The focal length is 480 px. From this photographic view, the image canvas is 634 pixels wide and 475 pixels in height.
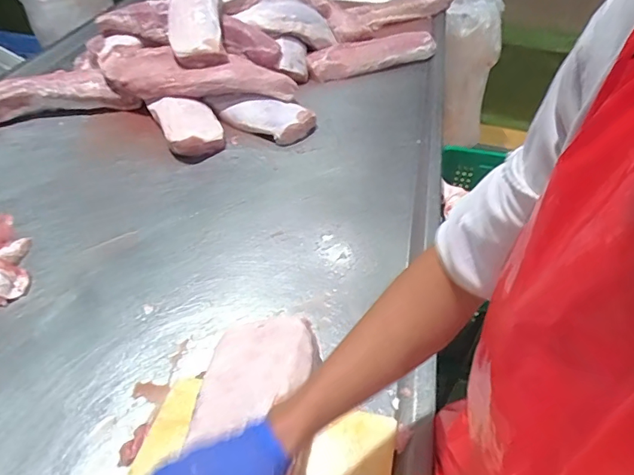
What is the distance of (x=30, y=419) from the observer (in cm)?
64.4

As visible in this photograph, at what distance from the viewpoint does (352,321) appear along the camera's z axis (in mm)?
764

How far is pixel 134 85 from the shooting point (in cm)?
122.7

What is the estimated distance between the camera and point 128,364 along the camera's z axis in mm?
703

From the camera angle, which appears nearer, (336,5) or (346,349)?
(346,349)

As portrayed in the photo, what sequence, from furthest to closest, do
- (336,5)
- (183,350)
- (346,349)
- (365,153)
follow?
1. (336,5)
2. (365,153)
3. (183,350)
4. (346,349)

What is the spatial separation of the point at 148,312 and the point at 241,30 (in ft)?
3.06

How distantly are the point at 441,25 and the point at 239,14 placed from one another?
88.9 centimetres

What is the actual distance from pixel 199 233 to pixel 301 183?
10.11 inches

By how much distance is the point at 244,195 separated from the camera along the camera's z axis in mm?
1012

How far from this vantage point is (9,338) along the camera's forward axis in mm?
740

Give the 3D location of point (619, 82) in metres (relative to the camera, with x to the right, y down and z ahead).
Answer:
(0.157, -0.081, 0.243)

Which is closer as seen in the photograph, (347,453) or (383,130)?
(347,453)

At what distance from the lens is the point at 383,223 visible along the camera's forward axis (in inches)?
37.12

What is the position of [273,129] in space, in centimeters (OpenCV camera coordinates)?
(-10.7, -26.3, 117.1)

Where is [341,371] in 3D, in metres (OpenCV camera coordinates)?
(0.023, 0.125, 0.442)

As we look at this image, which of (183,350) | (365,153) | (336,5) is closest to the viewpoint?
(183,350)

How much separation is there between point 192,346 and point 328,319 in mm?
211

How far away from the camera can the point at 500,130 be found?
2.65 m

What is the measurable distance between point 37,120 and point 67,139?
114 millimetres

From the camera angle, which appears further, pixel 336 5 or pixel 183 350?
pixel 336 5

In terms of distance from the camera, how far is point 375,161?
1.14m

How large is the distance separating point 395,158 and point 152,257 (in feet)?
1.97
